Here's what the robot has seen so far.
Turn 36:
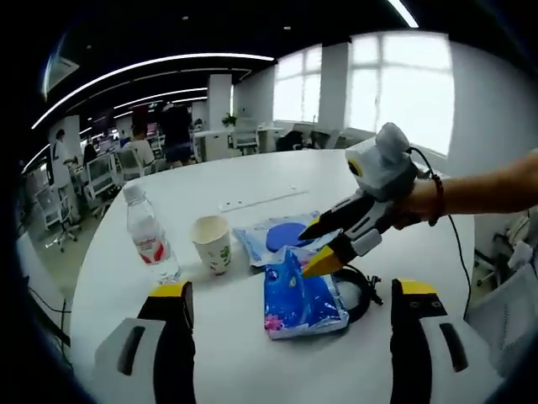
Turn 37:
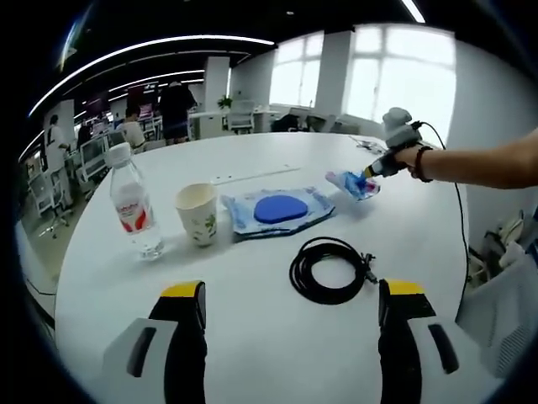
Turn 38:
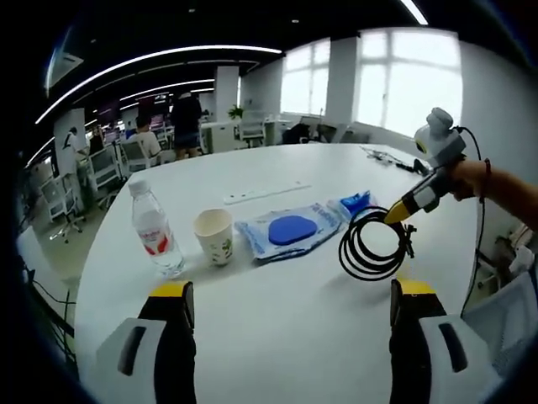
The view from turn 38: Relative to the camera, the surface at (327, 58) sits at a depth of 98.9 inches.
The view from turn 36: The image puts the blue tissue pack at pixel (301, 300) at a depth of 8.0 inches.
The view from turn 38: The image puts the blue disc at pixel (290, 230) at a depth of 14.4 inches.
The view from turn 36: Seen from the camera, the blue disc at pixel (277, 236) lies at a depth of 13.9 inches.
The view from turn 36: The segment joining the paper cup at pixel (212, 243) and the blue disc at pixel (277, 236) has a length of 6.0 inches.
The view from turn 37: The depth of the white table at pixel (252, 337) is 6.1 inches.
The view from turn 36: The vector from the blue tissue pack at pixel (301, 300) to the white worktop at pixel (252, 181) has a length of 20.6 inches.
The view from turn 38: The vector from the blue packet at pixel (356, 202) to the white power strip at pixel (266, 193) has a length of 10.3 inches.
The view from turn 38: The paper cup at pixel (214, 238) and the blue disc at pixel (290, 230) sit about 6.6 inches from each other.
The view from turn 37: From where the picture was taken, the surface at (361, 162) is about 28.8 inches away.
